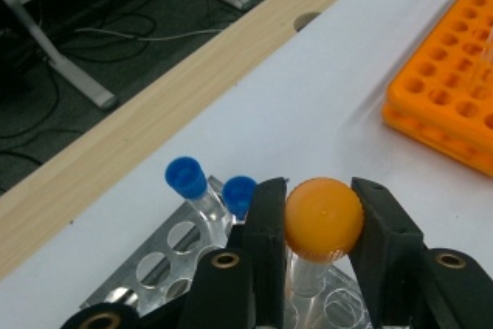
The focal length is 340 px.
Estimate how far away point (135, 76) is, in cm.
134.2
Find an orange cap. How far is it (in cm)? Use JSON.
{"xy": [324, 216], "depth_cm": 8.0}
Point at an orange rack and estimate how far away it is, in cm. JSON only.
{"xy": [489, 120], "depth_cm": 25.7}
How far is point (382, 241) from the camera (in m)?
0.08
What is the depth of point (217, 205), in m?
0.20
